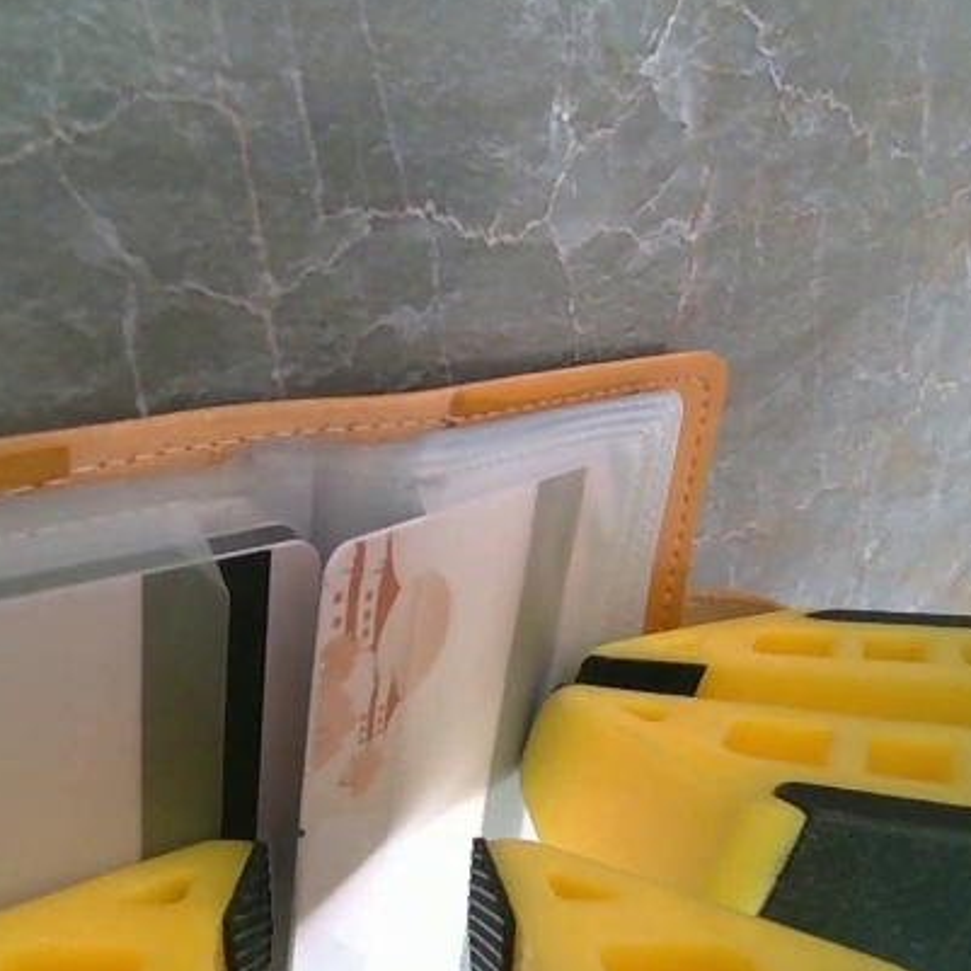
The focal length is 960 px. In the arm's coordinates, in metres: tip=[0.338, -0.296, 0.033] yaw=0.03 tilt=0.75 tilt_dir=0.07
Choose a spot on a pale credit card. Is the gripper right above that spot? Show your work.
Pale credit card: at (393, 650)
Where the gripper would land: (334, 855)
Error right in the picture: about 0.010 m
Error up in the picture: about 0.021 m
Picture right, in the arm's axes = (cos(yaw), sin(yaw)) = (cos(0.03), sin(0.03)) = (1.000, 0.030)
Picture up, in the arm's axes = (-sin(yaw), cos(yaw)) = (-0.030, 1.000)
Move = error right * picture right + error up * picture up = 0.010 * (1.000, 0.030) + 0.021 * (-0.030, 1.000) = (0.009, 0.021) m
New position = tip + move = (0.338, -0.296) + (0.009, 0.021) = (0.347, -0.275) m
Length of the move = sqrt(0.009^2 + 0.021^2) = 0.023 m
Lined up (within 0.02 m)? 0.023 >= 0.02, so no
